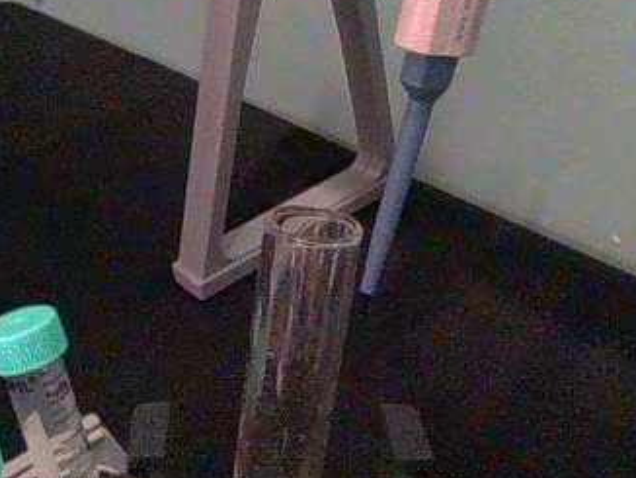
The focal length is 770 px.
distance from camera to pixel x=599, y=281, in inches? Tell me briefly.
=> It's 16.4 inches away.
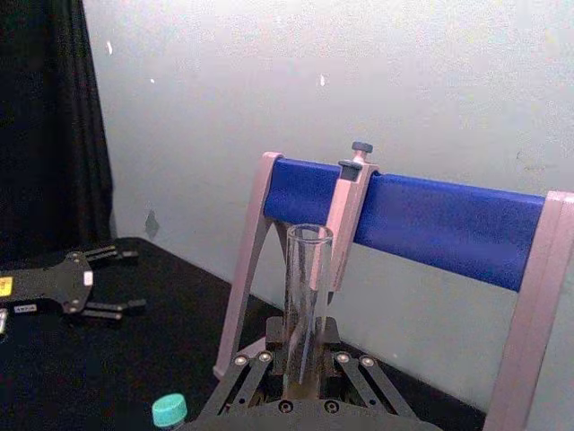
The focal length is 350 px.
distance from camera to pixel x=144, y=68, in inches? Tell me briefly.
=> It's 29.4 inches away.
